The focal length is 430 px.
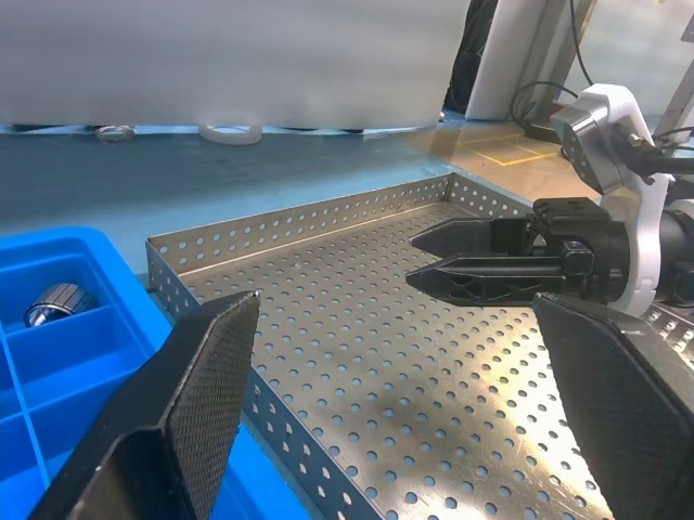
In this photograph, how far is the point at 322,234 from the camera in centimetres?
44.2

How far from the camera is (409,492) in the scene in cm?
21.7

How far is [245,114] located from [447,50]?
16.67 inches

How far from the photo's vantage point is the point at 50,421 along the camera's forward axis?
0.618 feet

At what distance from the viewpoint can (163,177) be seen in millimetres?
500

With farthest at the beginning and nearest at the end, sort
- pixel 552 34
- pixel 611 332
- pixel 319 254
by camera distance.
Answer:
pixel 552 34
pixel 319 254
pixel 611 332

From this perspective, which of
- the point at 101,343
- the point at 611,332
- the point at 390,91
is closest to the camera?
the point at 611,332

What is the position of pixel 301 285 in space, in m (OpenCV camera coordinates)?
(-0.041, 0.022, 0.360)

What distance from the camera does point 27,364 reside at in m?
0.22

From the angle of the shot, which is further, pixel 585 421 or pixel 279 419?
pixel 279 419

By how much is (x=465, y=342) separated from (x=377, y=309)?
0.07 metres

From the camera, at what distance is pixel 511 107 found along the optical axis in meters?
1.07

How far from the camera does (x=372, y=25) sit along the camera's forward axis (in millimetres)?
692

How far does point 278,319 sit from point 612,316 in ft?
0.85

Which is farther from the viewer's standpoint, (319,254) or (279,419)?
(319,254)

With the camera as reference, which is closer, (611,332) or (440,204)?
(611,332)

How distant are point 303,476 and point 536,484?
127 mm

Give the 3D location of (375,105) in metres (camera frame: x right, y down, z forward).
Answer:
(0.045, -0.285, 0.787)

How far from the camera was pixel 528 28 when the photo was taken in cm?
97.1

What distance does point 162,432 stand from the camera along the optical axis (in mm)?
58

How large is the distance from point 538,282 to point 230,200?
351mm

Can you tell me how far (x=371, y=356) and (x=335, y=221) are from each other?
0.19 metres

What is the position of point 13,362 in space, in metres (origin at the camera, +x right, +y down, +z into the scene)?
(-0.178, 0.054, 0.219)
